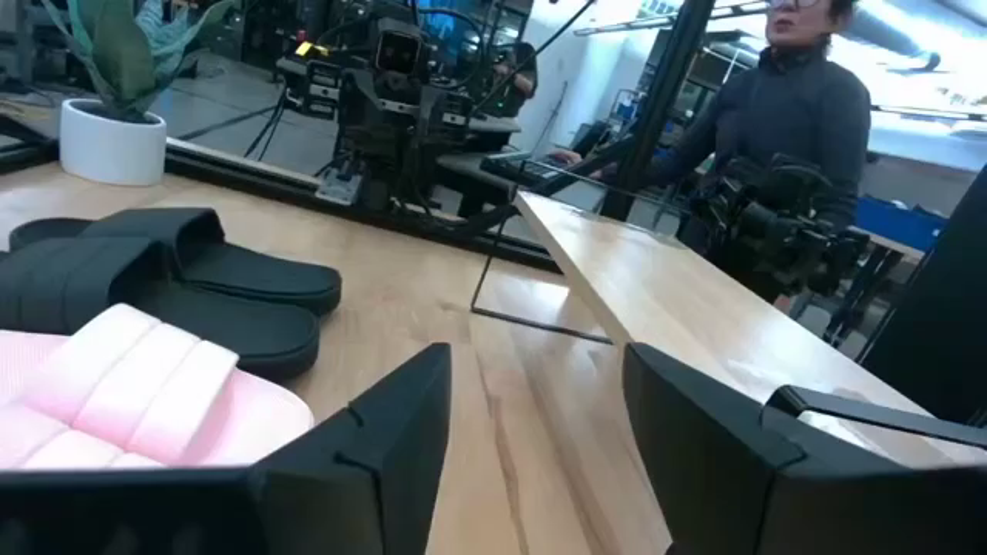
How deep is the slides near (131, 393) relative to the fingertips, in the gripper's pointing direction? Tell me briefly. 10.3cm in the pointing direction.
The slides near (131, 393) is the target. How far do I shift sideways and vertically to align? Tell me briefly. Shift it 18.3cm left and 7.3cm down.
